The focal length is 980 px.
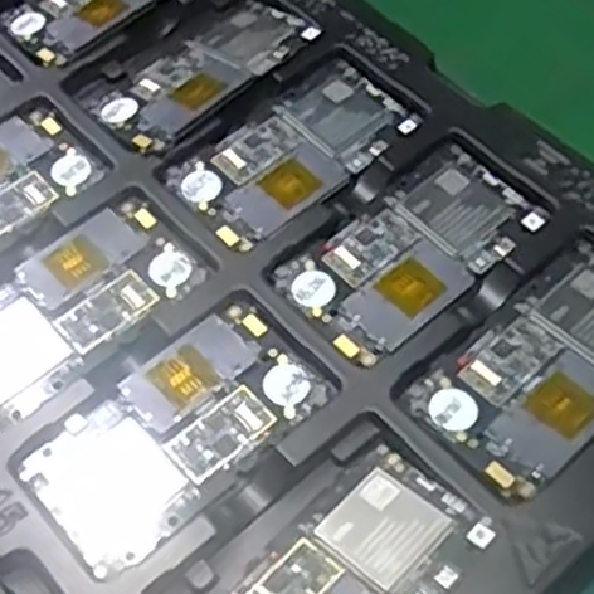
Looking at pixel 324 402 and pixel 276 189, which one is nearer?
pixel 324 402

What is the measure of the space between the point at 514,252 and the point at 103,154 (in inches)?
8.31

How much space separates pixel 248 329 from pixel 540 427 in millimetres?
133

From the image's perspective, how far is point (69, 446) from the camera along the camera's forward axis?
415 mm

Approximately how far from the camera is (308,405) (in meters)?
0.424

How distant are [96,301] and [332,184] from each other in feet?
0.426

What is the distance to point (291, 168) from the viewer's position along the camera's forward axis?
490 millimetres

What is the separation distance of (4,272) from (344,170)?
174mm

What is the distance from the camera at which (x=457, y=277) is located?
0.457 metres

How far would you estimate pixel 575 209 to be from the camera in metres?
0.477

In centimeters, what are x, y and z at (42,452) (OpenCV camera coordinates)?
(-10.8, 6.6, 41.2)

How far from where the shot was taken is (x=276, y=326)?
44.7 centimetres

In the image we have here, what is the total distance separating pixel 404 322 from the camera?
1.458 ft

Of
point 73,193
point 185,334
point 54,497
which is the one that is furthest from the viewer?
point 73,193

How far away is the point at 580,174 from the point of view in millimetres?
490

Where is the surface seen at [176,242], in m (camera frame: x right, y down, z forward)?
(-0.059, -0.027, 0.473)

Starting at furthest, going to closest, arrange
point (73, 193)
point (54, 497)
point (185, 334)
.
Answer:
point (73, 193)
point (185, 334)
point (54, 497)

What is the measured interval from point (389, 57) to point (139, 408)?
242 mm

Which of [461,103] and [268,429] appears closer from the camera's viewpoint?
[268,429]

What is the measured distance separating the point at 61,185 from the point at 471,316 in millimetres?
214

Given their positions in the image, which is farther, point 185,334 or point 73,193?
point 73,193

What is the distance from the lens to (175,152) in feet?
1.625

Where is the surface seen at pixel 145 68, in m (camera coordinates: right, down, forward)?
(-0.083, -0.125, 0.529)
